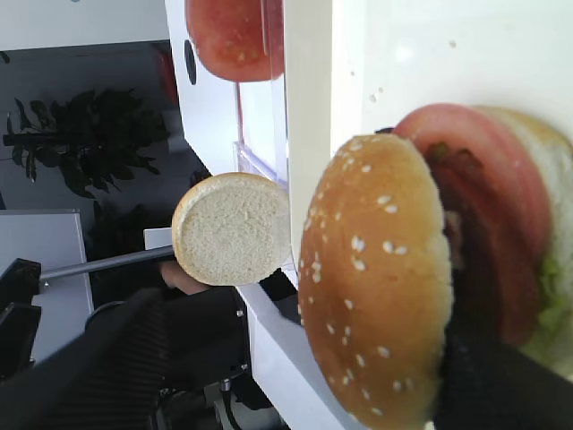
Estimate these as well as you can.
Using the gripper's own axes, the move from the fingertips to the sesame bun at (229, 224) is 40 millimeters to the left, 54 millimeters down and 181 millimeters forward.
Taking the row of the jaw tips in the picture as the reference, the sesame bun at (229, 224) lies above it.
